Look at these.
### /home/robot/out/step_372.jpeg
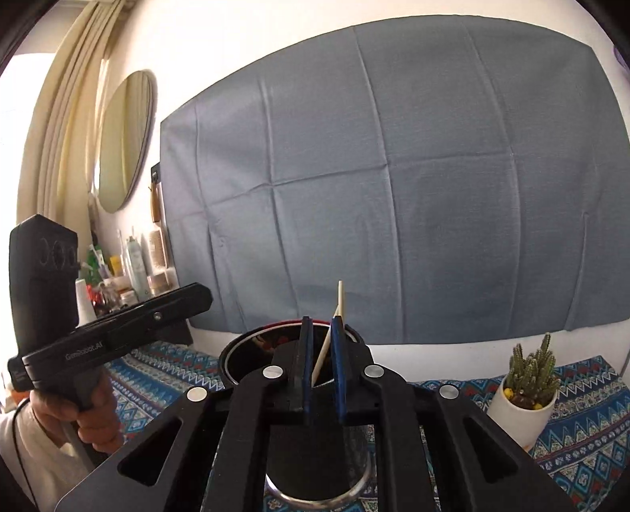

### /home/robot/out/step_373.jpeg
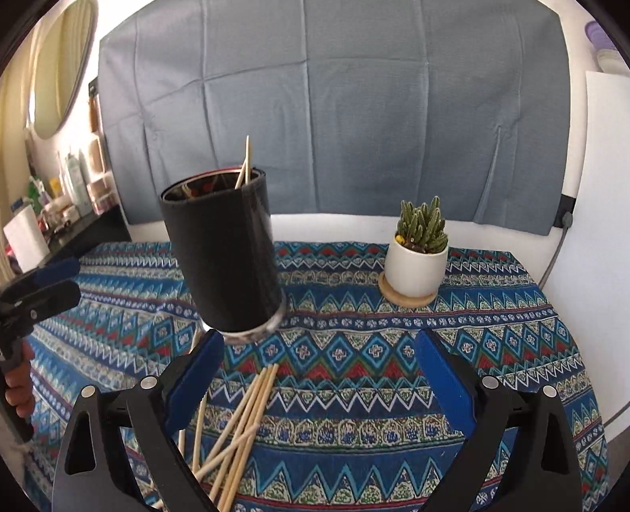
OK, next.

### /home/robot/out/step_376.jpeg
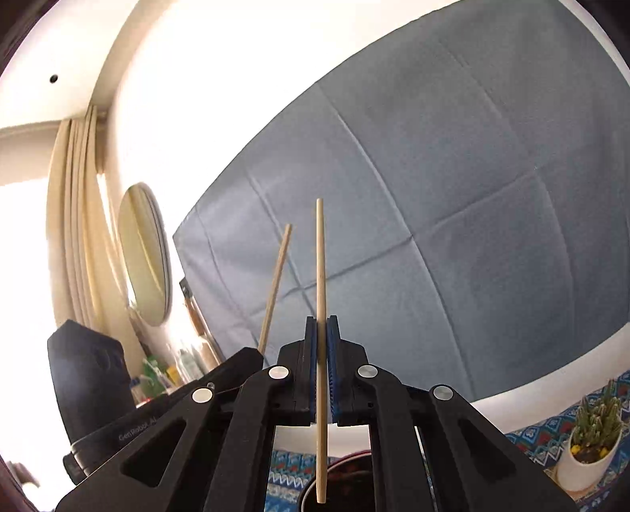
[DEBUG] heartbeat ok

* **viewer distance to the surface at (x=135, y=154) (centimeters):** 75.3
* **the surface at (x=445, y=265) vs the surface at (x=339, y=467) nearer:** surface at (x=339, y=467)
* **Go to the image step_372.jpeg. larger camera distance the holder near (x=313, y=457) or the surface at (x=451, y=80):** surface at (x=451, y=80)
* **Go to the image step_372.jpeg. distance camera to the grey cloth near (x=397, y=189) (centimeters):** 35.6
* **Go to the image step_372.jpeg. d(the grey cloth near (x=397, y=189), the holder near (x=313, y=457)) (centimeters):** 35.6
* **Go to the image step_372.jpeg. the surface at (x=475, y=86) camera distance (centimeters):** 26.3
